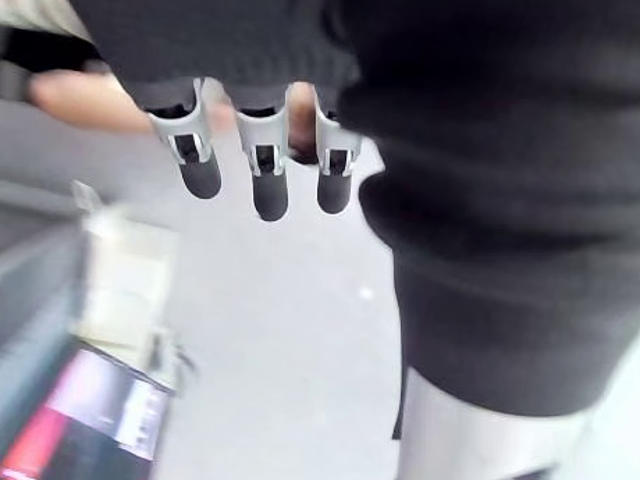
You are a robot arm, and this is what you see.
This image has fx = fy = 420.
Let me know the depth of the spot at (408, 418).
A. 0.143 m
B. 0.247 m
A. 0.143 m
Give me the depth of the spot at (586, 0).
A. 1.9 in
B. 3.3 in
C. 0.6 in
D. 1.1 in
A. 1.9 in
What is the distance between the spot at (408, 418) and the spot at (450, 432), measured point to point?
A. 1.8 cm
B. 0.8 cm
A. 1.8 cm
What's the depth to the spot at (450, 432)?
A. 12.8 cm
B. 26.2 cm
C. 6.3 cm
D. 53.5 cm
A. 12.8 cm
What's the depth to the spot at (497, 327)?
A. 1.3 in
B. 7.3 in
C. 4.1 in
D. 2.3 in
C. 4.1 in
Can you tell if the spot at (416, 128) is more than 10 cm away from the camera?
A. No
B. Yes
A. No
